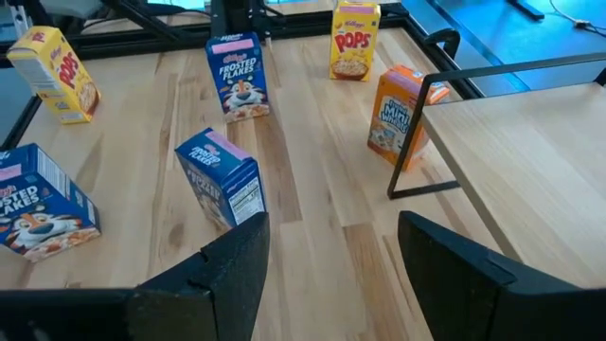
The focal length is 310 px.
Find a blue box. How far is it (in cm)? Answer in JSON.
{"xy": [234, 55], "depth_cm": 41.5}
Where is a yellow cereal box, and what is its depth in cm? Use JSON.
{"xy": [356, 17], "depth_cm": 48.8}
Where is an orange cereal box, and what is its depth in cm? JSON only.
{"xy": [401, 80], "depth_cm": 35.8}
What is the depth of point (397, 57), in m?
0.62
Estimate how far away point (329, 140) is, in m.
0.47
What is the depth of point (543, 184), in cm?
23.4
